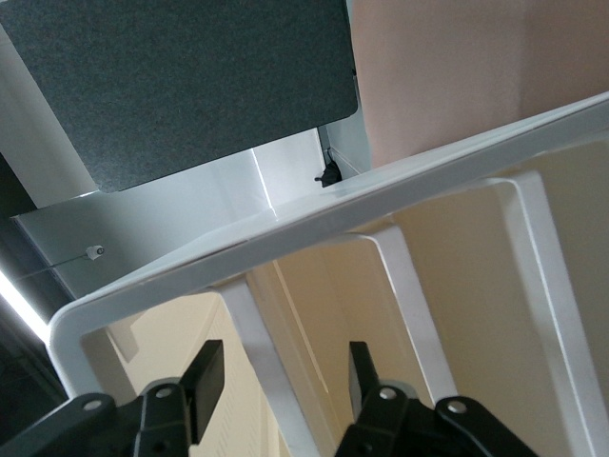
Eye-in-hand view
<question>The point at <396, 77> is further than the point at <475, 200> by how much, in cm? Answer in JSON.</question>
<answer>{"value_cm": 26.9}</answer>
<question>For this image, determine the depth of the point at <470, 79>. I need it in cm. Answer in JSON.</question>
<answer>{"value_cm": 31.9}</answer>
<question>Q: distance between the point at <470, 79> and the point at <305, 341>, in cm? Answer in JSON.</question>
<answer>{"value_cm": 27.4}</answer>
<question>Give me the range from the camera to the point at <305, 341>. I need it in cm. Answer in JSON.</question>
<answer>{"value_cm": 17.7}</answer>
